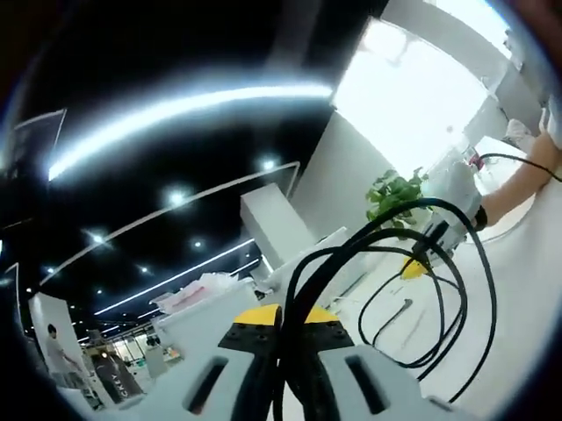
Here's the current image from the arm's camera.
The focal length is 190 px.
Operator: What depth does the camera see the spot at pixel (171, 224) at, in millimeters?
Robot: 2976 mm
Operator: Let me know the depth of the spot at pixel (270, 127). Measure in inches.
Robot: 104.3 in
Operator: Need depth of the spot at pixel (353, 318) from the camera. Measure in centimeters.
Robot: 40.0 cm
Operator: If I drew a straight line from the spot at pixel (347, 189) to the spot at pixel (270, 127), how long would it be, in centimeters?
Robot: 173.8 cm
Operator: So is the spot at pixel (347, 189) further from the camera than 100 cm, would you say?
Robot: yep
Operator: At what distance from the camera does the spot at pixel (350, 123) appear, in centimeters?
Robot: 263.4 cm
